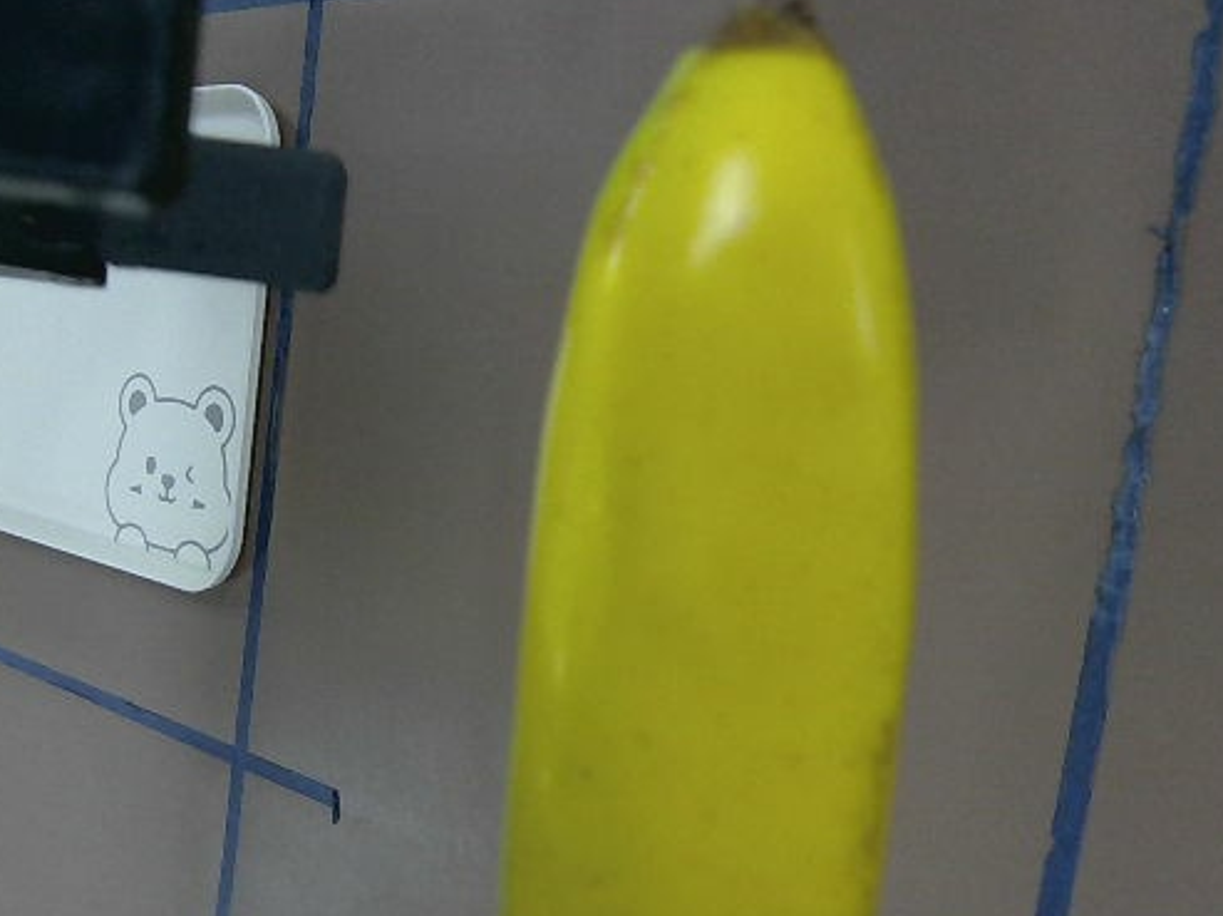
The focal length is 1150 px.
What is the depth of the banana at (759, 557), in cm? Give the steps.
Actual size ≈ 3.6 cm
Edge pixels: (531, 537), (914, 571)
Apparent size = √((914 - 531)² + (571 - 537)²) = 385 px
Depth = focal length · actual size / apparent size = 1150 · 3.6 / 385 = 10.8 cm
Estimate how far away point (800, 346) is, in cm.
10.1
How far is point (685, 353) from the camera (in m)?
0.102
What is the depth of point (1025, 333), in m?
0.383
